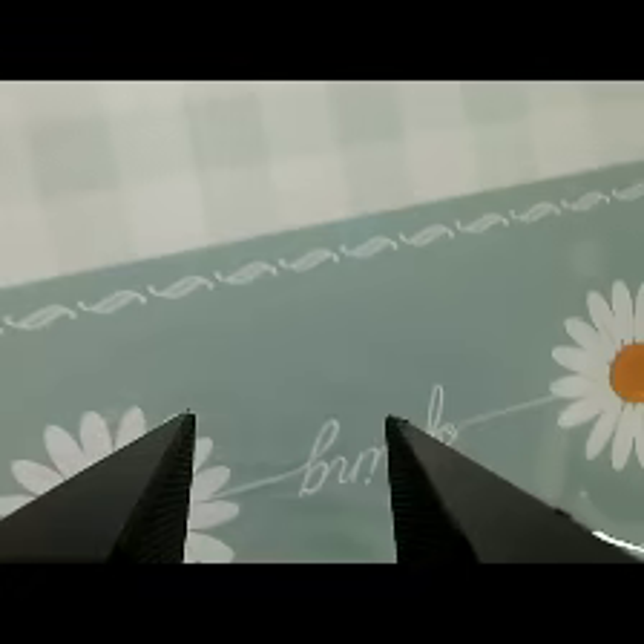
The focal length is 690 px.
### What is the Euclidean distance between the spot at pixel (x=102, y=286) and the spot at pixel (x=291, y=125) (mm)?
133

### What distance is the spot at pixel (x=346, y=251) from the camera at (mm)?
385

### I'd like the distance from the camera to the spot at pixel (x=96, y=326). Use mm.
351

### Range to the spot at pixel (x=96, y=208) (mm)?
350

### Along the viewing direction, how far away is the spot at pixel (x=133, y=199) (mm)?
354

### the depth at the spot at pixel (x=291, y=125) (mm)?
374

